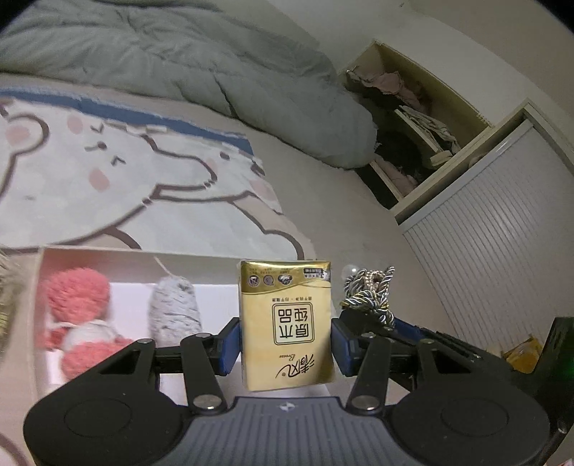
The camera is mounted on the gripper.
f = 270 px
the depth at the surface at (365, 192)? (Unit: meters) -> Depth: 1.049 metres.
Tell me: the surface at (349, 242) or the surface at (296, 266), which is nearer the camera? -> Pretty sure it's the surface at (296, 266).
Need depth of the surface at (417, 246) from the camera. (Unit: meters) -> 1.021 metres.
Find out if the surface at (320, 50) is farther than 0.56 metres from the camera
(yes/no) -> Yes
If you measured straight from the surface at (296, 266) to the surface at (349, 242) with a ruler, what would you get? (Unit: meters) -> The distance is about 0.562 metres.
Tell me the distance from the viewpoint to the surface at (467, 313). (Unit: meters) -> 0.858 metres or so.
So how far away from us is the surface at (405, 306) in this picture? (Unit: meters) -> The depth is 0.688 metres.
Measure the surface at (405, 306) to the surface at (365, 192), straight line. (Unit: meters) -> I get 0.547 metres.
